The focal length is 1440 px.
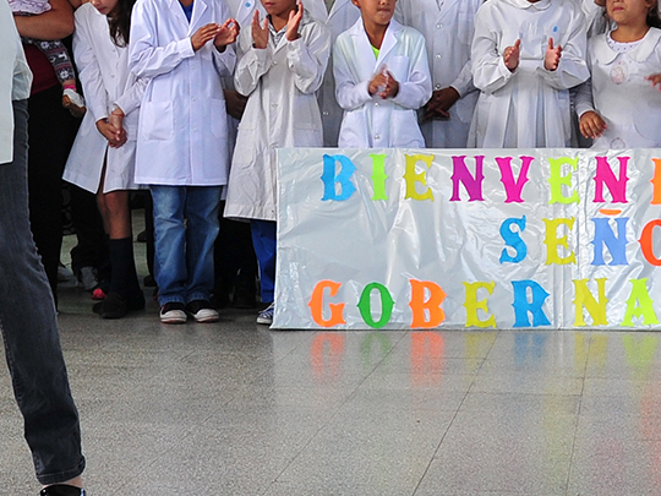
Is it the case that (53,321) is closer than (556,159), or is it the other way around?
(53,321)

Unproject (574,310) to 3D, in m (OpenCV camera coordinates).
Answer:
(0.89, 0.22, 5.38)

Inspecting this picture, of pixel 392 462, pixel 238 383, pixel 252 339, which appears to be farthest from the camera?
pixel 252 339

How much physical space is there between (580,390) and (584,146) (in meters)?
2.02

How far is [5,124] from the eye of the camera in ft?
8.77

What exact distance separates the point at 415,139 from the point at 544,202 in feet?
1.92

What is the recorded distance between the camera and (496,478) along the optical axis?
331 centimetres

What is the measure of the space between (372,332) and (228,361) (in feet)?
2.53

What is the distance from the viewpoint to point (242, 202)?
5.66 meters

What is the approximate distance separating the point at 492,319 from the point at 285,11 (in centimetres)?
143

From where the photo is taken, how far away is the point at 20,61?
2958mm

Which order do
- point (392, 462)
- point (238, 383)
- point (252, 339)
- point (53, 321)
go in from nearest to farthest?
point (53, 321) < point (392, 462) < point (238, 383) < point (252, 339)

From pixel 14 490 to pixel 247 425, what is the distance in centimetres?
79

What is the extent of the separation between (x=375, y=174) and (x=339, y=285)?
44 cm

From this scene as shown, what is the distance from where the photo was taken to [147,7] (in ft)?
18.6

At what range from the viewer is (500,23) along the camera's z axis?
590 centimetres

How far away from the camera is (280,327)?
17.6 feet

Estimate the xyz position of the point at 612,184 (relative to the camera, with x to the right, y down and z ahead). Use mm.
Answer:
(1038, -239, 5419)

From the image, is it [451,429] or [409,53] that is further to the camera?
[409,53]

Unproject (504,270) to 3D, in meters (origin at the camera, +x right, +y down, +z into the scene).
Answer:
(0.64, 0.08, 5.40)

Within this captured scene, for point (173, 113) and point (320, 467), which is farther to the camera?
point (173, 113)

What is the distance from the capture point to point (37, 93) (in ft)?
19.2

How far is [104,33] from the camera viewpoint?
5.91 m
